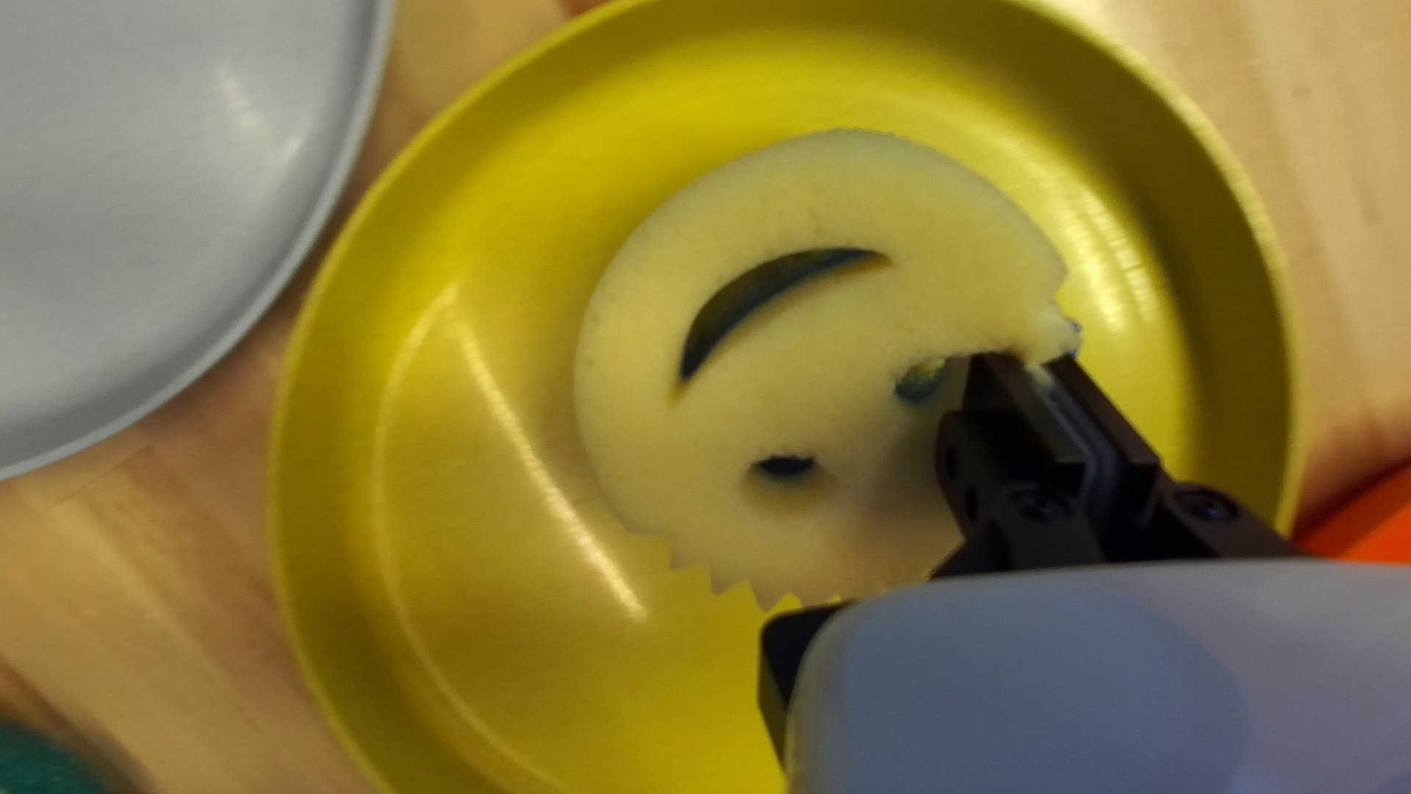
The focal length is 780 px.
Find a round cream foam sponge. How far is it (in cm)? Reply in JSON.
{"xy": [823, 323], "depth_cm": 14.5}
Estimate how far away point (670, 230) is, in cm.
14.2
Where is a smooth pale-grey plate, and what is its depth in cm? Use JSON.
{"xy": [131, 192], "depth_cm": 17.6}
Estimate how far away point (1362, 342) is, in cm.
21.5
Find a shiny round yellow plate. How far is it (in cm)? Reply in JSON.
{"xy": [428, 603], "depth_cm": 20.9}
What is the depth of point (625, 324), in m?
0.148
